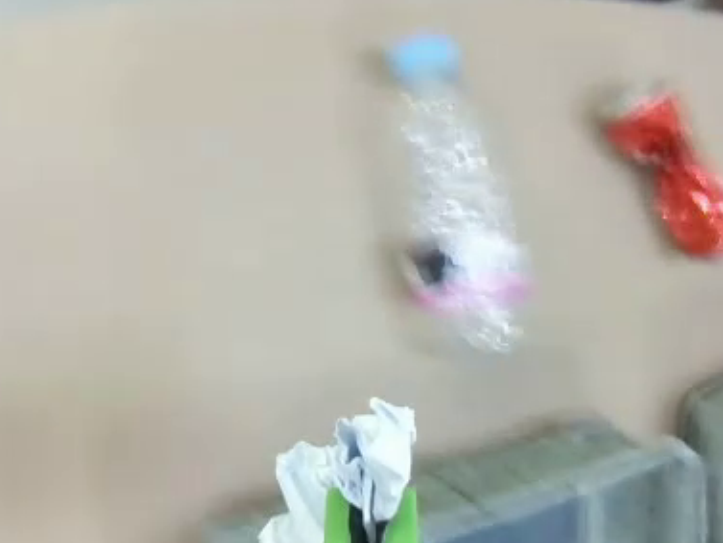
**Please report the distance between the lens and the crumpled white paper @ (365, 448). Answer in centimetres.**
It's 14.4 cm away.

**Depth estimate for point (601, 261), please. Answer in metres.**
Looks like 0.434 m.

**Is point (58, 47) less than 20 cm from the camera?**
no

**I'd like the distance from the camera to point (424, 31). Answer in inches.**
Approximately 15.4 in.

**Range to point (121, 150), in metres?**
That's 0.331 m.

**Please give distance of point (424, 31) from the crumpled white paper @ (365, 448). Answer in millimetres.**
307 mm or so.

